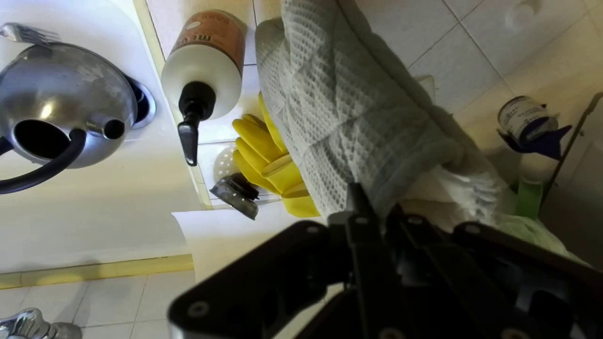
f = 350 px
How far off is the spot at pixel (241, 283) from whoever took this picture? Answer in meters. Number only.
0.093
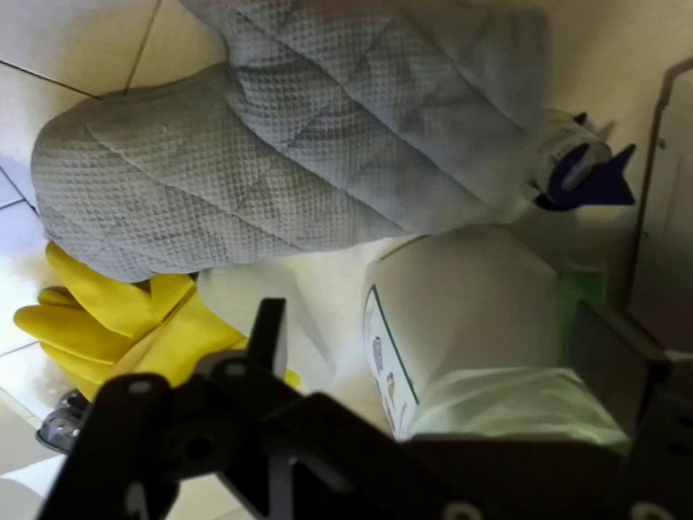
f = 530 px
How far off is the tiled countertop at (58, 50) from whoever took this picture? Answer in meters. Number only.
0.271
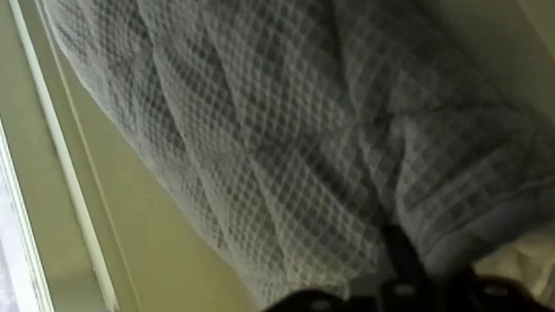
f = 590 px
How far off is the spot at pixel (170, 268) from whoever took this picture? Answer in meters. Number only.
0.455
